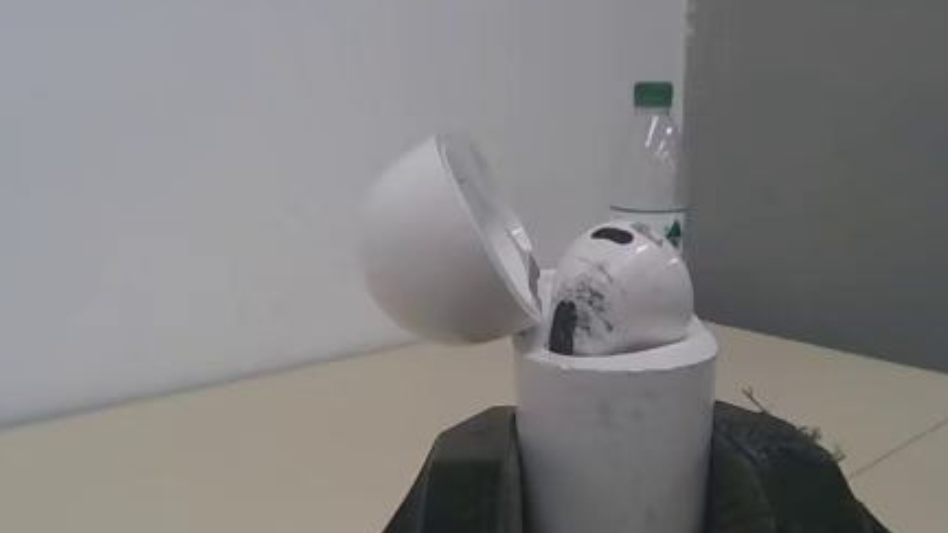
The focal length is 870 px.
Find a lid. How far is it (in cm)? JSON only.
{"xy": [448, 262], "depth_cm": 7.8}
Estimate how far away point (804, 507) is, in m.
0.072
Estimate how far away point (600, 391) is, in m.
0.080
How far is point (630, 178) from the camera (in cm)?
70.3
